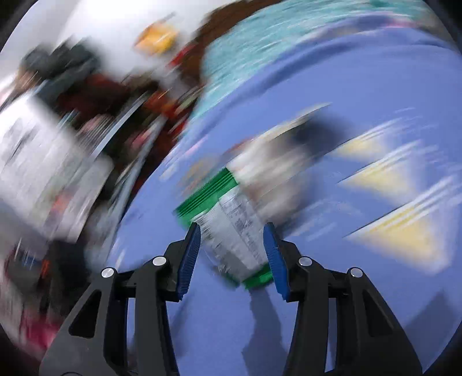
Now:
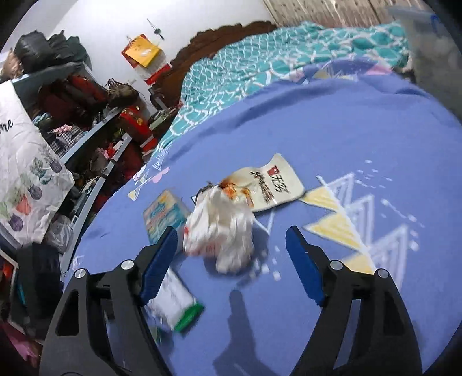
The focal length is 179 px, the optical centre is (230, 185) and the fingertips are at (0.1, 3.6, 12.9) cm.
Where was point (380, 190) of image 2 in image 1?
[423, 135]
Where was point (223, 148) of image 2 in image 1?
[253, 113]
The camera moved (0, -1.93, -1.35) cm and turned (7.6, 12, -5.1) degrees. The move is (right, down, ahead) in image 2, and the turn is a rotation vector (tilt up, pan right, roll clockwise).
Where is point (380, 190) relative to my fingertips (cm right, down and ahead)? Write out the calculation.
In image 1: (423, 135)
Lens distortion: too large to triangulate
Depth ≈ 12.6 cm
Right of the camera ≈ 14.3 cm
Down from the camera ≈ 0.4 cm
Offset = (right, down, depth) − fingertips = (14.3, 0.4, 12.6) − (0.1, 3.6, 12.9) = (14.2, -3.2, -0.3) cm
Between the fingers? no
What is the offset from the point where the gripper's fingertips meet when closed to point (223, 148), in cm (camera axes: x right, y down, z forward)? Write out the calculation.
In image 1: (253, 113)
Lens distortion: small
Corrected for the turn = (253, 113) rotated by (-7.6, -12, 5.1) degrees = (220, 140)
Parallax in y = 140 − 148 = -8 px, too small to triangulate
Depth ≈ 34.4 cm
Right of the camera = (x − centre x) × depth / focal length = (223 − 230) × 34.4 / 179 = -1.3 cm
Down from the camera = (y − centre y) × depth / focal length = (148 − 185) × 34.4 / 179 = -7.1 cm
Offset = (right, down, depth) − fingertips = (-1.3, -7.1, 34.4) − (0.1, 3.6, 12.9) = (-1.4, -10.7, 21.5) cm
Between the fingers? no
